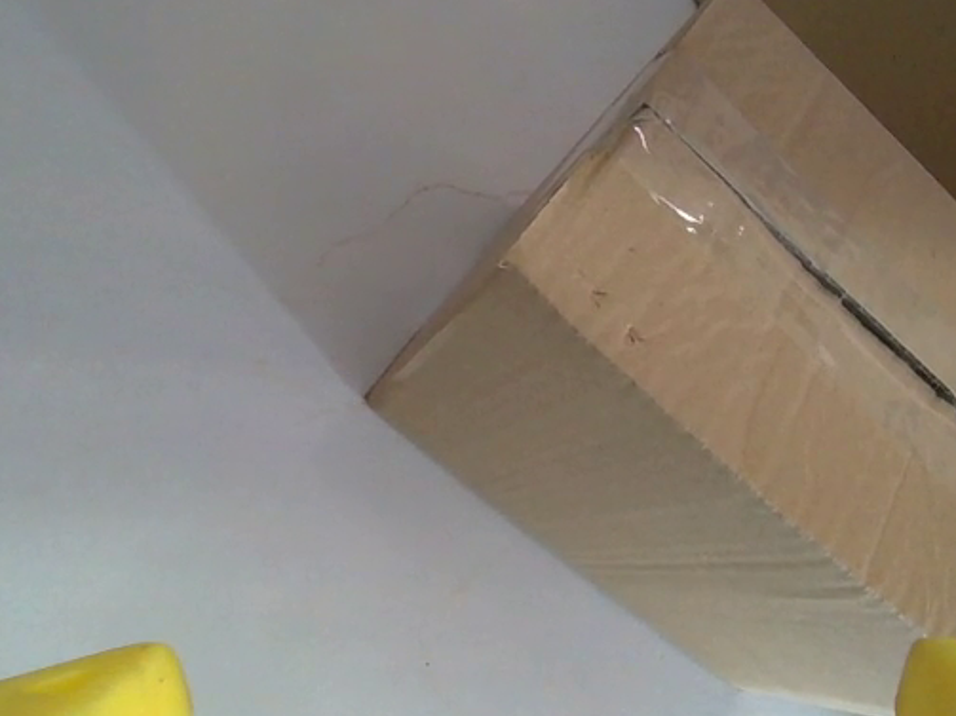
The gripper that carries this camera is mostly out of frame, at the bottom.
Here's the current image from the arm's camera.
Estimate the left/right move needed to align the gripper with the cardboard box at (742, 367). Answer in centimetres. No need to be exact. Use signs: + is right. +5
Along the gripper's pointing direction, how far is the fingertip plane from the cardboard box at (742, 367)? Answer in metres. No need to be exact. 0.11
